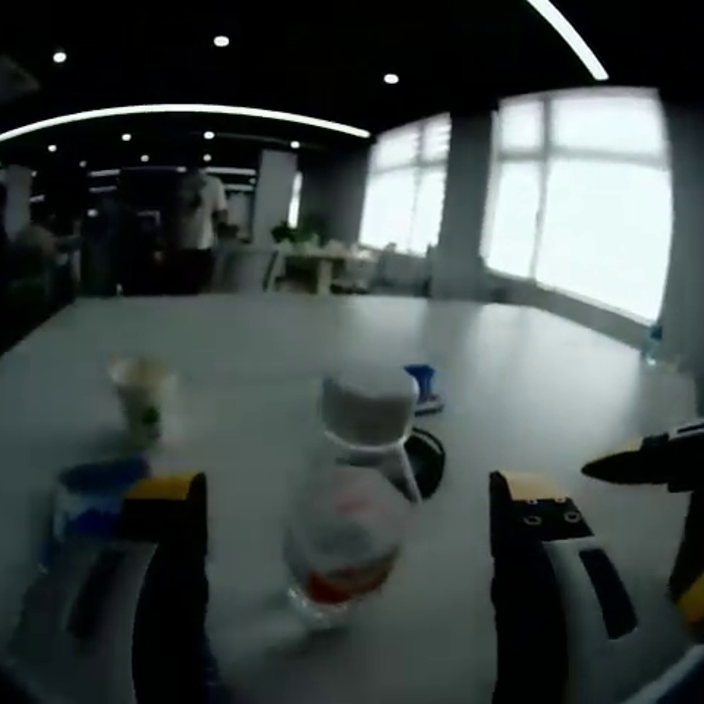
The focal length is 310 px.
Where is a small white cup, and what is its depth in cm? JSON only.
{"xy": [145, 385], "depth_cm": 24.1}
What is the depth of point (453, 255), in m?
1.483
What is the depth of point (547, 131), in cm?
170.1
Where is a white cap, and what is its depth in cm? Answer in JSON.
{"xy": [367, 404], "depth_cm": 8.9}
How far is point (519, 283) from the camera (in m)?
2.201
